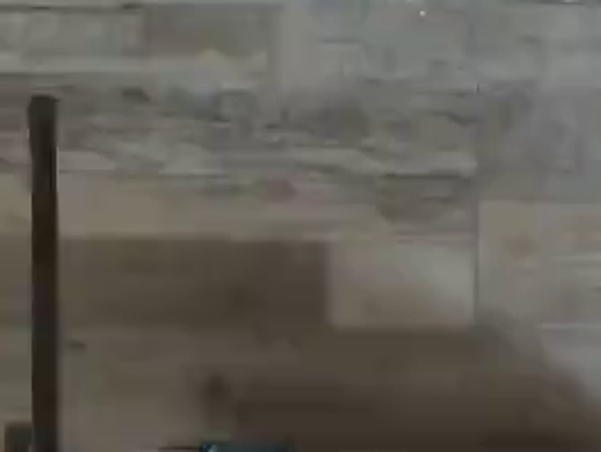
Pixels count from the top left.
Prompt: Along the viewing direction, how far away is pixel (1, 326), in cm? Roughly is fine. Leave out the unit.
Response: 102

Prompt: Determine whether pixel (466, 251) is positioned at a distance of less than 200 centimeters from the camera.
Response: Yes

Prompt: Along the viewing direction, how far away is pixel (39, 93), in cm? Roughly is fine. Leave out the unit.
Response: 102

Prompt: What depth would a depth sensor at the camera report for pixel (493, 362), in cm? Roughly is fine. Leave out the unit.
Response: 98

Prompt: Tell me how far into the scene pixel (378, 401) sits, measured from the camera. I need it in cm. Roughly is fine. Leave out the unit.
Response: 99

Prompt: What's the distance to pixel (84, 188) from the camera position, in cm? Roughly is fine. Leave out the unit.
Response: 102

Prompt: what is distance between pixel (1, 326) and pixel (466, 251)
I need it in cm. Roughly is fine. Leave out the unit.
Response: 35

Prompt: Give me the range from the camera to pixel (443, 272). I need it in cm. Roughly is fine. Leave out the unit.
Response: 99

